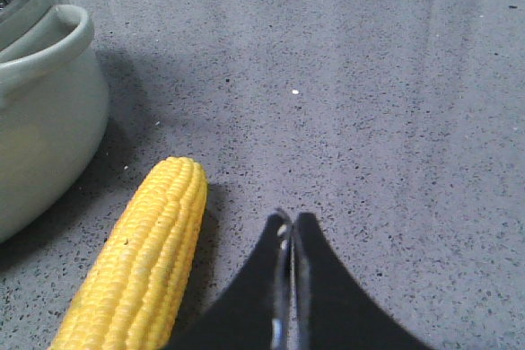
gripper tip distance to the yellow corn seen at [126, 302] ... 11.9 centimetres.
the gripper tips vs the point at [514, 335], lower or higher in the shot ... Higher.
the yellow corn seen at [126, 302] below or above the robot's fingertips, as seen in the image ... Below.
